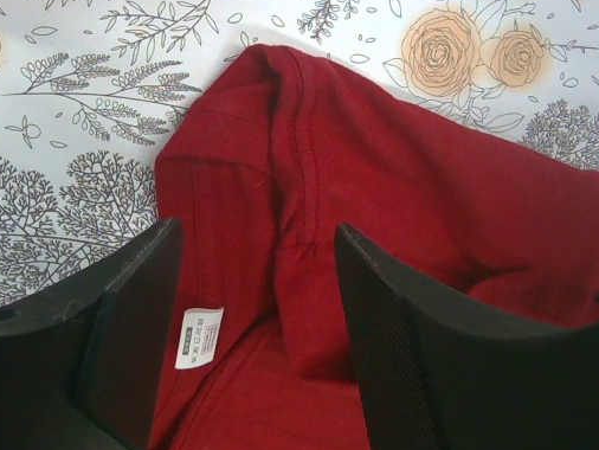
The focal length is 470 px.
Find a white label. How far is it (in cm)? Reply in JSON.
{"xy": [200, 330], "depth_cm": 19.9}
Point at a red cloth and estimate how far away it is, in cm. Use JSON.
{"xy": [292, 148], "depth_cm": 19.3}
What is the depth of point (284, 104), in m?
0.187
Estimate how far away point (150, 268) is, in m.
0.113
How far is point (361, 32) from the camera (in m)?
0.202
